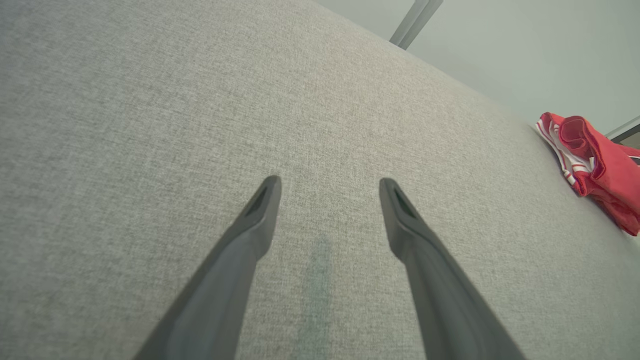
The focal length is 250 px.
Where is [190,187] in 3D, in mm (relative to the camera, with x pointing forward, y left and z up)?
(119, 63, -8)

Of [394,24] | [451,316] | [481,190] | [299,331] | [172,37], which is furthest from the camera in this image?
[394,24]

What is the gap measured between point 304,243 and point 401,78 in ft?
0.750

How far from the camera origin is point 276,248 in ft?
0.401

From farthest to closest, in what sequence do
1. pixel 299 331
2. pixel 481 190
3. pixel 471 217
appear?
pixel 481 190 → pixel 471 217 → pixel 299 331

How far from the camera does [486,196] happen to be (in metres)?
0.219

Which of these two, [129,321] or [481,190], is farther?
[481,190]

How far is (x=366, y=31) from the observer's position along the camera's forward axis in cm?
32.5

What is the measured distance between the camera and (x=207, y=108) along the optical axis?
5.65 inches

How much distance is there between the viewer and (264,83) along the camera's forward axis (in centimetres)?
17.4

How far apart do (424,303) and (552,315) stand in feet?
0.712

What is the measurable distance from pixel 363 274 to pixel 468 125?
0.239 meters

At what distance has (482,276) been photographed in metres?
0.170

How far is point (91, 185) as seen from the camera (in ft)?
0.334

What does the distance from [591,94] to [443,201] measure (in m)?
1.035

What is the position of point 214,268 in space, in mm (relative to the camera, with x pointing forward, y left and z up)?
(62, 27, -25)

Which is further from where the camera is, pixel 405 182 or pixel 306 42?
pixel 306 42

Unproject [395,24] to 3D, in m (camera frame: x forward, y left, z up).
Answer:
(0.615, -0.188, 0.375)

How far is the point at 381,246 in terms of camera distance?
14.8 centimetres

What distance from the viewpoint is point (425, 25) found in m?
0.627

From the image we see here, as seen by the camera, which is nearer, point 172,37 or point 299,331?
point 299,331

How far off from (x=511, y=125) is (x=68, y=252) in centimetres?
49.7

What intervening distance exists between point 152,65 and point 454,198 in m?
0.232
